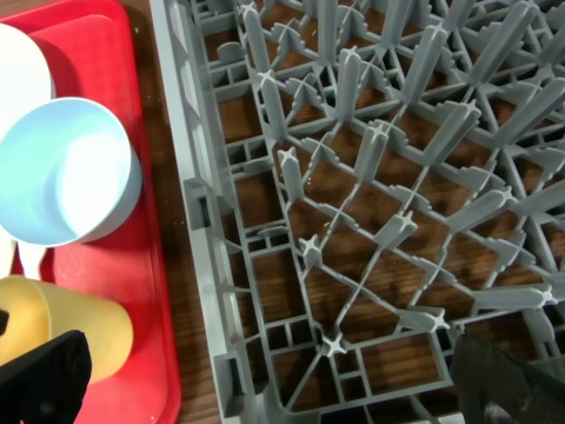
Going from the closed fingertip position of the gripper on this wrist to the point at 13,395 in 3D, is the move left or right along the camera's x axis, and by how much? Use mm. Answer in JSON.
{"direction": "left", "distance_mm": 45}

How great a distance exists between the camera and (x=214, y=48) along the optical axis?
0.336 m

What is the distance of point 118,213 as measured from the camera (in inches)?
11.24

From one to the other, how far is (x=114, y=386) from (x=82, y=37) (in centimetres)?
31.9

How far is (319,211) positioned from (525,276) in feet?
0.500

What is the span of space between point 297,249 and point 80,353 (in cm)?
21.1

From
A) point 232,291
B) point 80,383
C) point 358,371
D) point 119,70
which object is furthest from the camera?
point 119,70

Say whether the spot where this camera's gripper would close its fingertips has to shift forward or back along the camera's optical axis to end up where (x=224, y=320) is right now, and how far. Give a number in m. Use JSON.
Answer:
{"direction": "forward", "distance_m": 0.100}

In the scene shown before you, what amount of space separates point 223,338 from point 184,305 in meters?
0.113

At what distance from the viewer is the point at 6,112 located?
35.0 cm

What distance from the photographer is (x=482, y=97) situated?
0.293 metres

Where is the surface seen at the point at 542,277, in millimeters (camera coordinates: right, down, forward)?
(176, 44, 263)

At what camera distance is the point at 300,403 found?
0.269m

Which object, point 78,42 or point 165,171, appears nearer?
point 165,171

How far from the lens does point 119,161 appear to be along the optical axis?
321mm

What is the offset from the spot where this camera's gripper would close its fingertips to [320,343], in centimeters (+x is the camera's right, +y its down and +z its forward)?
(3.0, 5.9, 17.9)

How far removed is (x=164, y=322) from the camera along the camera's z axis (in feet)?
0.935

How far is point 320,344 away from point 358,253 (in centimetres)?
7.2

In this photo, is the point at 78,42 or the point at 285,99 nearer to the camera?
the point at 285,99

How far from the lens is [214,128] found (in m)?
0.296

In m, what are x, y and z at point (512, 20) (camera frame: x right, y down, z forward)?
(0.140, -0.117, 0.235)

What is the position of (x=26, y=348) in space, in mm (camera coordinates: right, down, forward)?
(-166, 88, 241)

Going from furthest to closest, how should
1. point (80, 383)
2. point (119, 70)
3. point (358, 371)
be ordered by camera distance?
point (119, 70)
point (358, 371)
point (80, 383)

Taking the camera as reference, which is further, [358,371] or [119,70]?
[119,70]

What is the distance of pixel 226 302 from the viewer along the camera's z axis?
20.6cm

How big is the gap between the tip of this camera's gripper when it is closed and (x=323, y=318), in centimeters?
19.2

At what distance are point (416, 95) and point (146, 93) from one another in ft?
0.757
